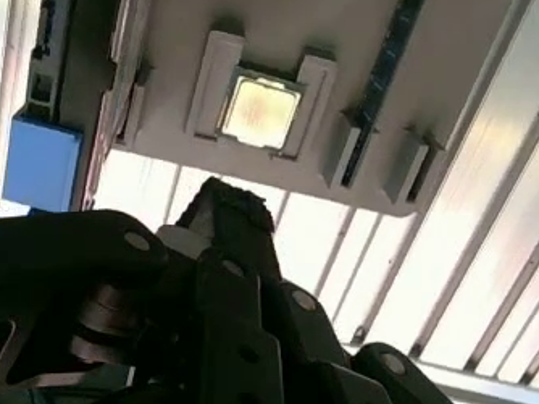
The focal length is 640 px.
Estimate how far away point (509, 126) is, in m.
0.342
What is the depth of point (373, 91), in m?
0.315
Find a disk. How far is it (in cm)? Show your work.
Pixel: (47, 159)
Edges: (7, 159), (75, 172)
Size in pixels = sqrt((75 - 7)^2 + (172 - 159)^2) = 69 px
Real size ≈ 2.1 cm
Distance = focal length * real size / size in pixels = 640 * 2.1 / 69 = 19.5 cm
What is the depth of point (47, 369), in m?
0.109
